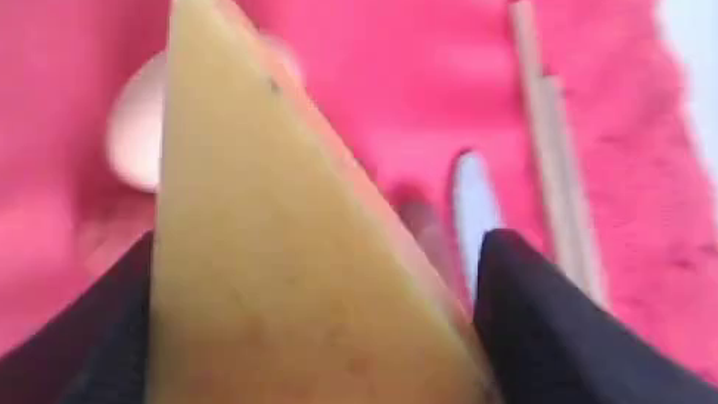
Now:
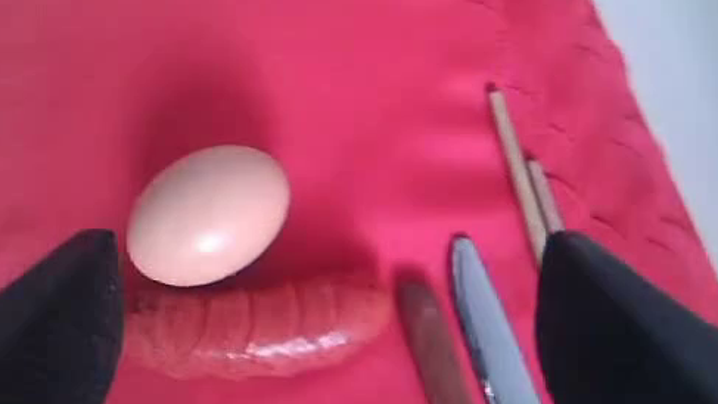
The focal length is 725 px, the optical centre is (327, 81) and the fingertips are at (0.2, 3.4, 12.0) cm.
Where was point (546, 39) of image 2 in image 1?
out of view
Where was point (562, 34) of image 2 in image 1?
out of view
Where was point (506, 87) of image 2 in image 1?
out of view
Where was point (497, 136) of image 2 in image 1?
[514, 49]
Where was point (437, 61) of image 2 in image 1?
out of view
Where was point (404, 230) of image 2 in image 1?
[409, 140]
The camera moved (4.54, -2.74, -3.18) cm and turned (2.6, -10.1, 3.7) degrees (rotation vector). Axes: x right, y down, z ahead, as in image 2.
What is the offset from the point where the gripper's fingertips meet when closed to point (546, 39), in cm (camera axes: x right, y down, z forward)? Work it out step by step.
Match in image 1: out of view, so can't triangulate
Depth ≈ 28.5 cm
Right of the camera = (x - centre x) * depth / focal length = (546 - 327) * 28.5 / 725 = 8.6 cm
Down from the camera = (y - centre y) * depth / focal length = (39 - 81) * 28.5 / 725 = -1.7 cm
Offset = (right, down, depth) - fingertips = (8.6, -1.7, 28.5) - (0.2, 3.4, 12.0) = (8.4, -5.1, 16.5) cm
Between the fingers? no
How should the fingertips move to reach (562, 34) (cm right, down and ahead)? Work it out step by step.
Match in image 1: out of view, so can't triangulate
Depth ≈ 28.5 cm
Right of the camera = (x - centre x) * depth / focal length = (562 - 327) * 28.5 / 725 = 9.2 cm
Down from the camera = (y - centre y) * depth / focal length = (34 - 81) * 28.5 / 725 = -1.8 cm
Offset = (right, down, depth) - fingertips = (9.2, -1.8, 28.5) - (0.2, 3.4, 12.0) = (9.0, -5.2, 16.5) cm
Between the fingers? no
